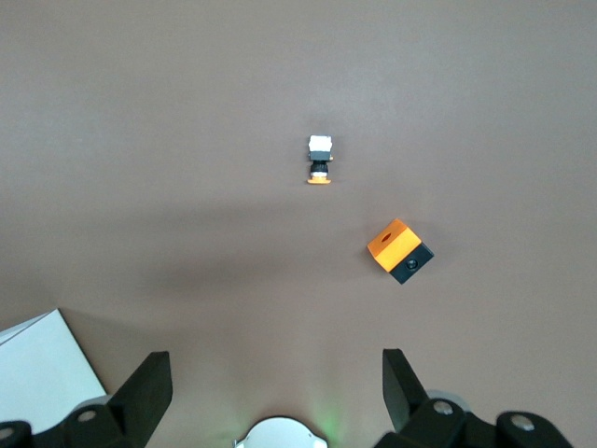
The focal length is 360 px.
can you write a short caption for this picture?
a robot gripper's view of two small colourful objects on a plain grey surface.

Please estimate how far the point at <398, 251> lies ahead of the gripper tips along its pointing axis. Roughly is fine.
About 393 millimeters, forward only.

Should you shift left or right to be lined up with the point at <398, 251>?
For the point at <398, 251>, it's right.

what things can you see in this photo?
a small white, black and orange object, an orange and black block, a white angular object at the left edge, a rounded white thing at the bottom, and two black gripper fingers on a plain grey surface.

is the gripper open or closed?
it's open

